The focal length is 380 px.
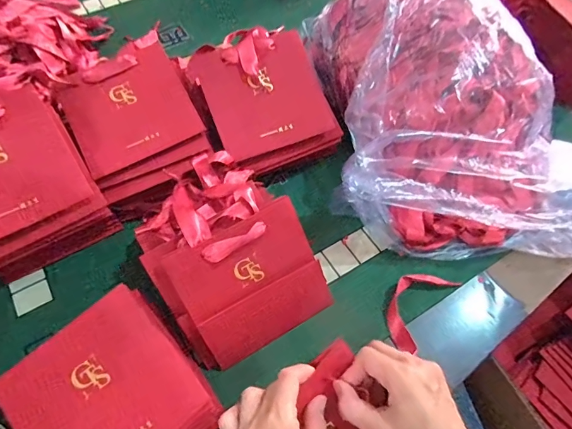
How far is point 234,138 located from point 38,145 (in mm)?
212

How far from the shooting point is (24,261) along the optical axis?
1.427 ft

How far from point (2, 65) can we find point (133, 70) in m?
0.218

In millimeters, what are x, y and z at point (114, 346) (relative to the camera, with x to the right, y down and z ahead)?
(-161, 123, 360)

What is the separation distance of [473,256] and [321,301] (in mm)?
197

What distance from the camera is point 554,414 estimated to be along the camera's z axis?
1.928 feet

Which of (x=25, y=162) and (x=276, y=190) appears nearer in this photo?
(x=25, y=162)

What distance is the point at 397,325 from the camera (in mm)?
412

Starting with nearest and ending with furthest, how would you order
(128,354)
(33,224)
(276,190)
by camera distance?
(128,354) < (33,224) < (276,190)

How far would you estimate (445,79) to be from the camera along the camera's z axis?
1.422ft

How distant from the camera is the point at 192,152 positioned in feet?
1.538

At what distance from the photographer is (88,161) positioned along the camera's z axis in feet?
1.436

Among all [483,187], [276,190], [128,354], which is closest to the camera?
[128,354]

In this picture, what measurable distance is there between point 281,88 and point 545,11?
396mm

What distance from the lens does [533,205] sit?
17.36 inches

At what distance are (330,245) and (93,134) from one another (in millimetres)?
310

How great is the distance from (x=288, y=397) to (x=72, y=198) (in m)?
0.311

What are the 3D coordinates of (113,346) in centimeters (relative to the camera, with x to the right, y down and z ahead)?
(-16.1, 12.4, 36.0)

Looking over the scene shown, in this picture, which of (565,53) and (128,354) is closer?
(128,354)

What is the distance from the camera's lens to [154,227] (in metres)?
0.398

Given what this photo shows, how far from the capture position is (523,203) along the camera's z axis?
0.441 meters

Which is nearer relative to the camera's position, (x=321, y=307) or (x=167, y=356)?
(x=167, y=356)

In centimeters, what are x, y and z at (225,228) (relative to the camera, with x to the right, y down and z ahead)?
(-6.1, 1.4, 38.2)
